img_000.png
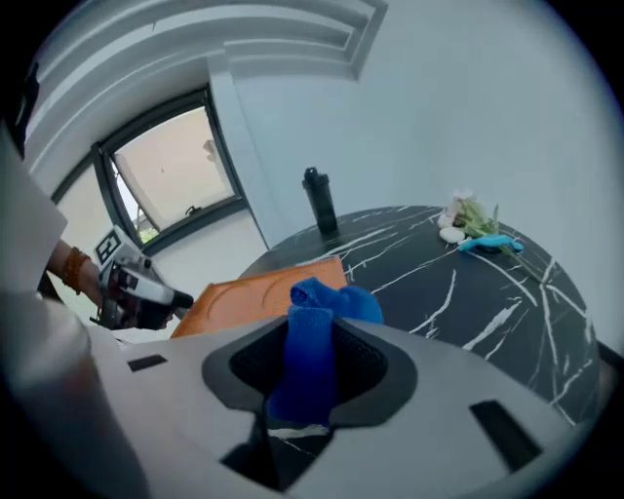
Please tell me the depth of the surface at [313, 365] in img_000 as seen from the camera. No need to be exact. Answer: roughly 8 centimetres
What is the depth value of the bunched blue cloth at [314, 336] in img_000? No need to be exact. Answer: roughly 9 centimetres
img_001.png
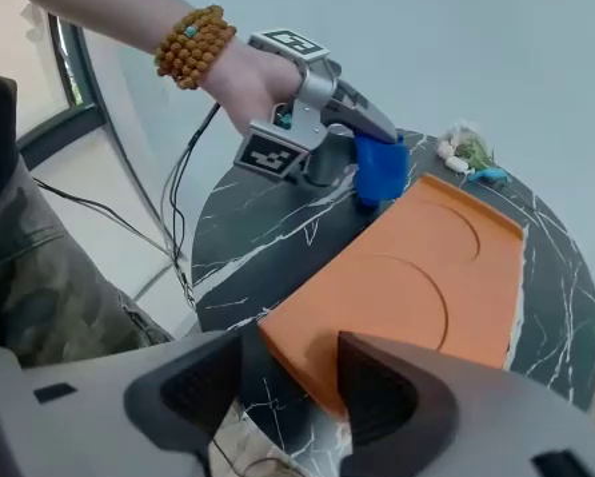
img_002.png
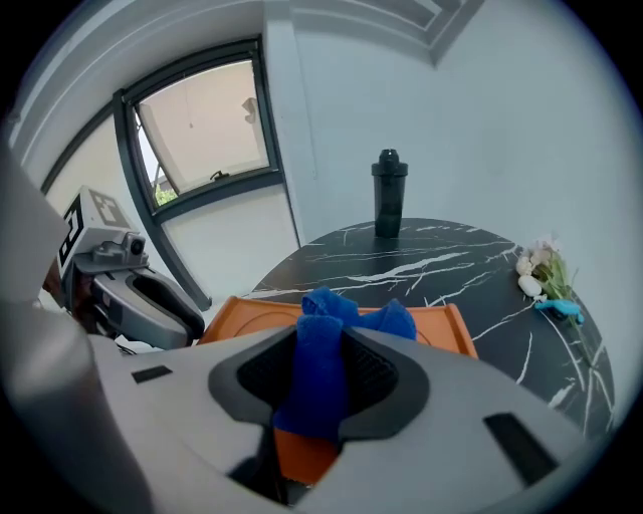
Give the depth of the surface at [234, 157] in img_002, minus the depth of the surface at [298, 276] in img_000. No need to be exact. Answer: 67 centimetres
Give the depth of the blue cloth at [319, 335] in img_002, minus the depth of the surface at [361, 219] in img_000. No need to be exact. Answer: -43 centimetres
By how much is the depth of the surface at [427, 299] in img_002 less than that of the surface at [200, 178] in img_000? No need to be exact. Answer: 71 centimetres
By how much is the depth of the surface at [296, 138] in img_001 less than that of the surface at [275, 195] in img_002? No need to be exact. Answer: 73 centimetres
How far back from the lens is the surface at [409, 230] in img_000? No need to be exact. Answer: roughly 36 centimetres
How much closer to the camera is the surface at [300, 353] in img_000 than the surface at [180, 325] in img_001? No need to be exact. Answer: 67 centimetres
